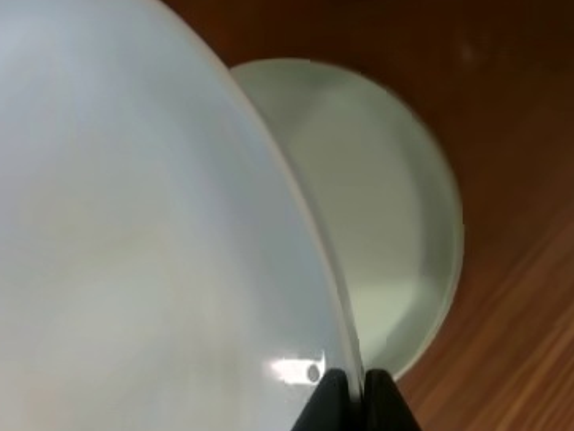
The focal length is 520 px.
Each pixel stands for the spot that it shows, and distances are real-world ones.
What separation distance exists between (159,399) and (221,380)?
17mm

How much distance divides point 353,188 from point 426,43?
3.40 inches

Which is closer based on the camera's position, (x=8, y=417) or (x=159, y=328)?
(x=159, y=328)

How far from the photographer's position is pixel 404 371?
259 millimetres

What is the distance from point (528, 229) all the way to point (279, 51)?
0.16 metres

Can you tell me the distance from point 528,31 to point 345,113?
0.10 m

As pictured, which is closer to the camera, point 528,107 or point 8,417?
point 8,417

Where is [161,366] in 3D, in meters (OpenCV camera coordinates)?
(-0.027, 0.033, 0.117)

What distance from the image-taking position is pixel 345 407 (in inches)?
3.18

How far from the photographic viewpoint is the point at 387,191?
265 millimetres

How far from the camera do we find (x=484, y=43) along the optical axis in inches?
10.09

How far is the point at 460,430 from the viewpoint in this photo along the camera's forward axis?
0.25 m

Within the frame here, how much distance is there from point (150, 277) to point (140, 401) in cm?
3.1

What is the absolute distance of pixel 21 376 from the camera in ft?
0.44

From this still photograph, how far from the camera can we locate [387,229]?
264 mm

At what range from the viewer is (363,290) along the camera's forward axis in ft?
0.87

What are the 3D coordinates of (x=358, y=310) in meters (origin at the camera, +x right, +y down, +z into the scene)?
(0.038, 0.049, 0.266)

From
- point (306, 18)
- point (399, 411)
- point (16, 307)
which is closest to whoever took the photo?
point (399, 411)

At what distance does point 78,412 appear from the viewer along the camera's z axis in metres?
0.13

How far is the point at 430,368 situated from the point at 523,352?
4.7 cm

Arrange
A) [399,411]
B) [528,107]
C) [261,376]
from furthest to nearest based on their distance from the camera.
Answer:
[528,107] > [261,376] > [399,411]

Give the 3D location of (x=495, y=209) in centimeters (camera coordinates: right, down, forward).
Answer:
(10.6, -0.3, 25.1)

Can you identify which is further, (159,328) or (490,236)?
(490,236)
